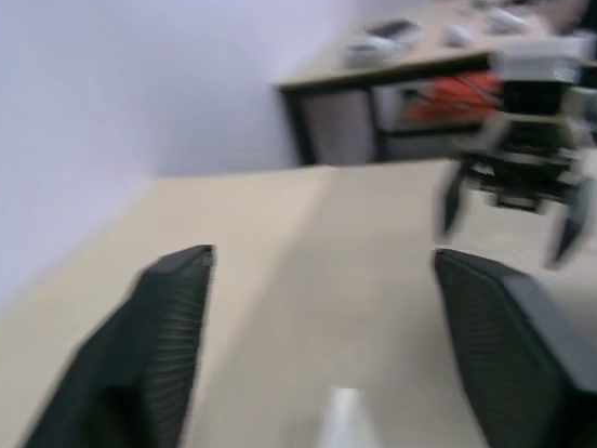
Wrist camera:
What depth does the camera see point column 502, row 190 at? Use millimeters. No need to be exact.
Around 319 mm.
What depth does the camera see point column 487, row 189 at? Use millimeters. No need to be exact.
Around 326 mm.
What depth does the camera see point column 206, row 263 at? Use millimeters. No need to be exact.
Around 95 mm.
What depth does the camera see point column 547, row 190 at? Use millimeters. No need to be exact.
Around 300 mm.
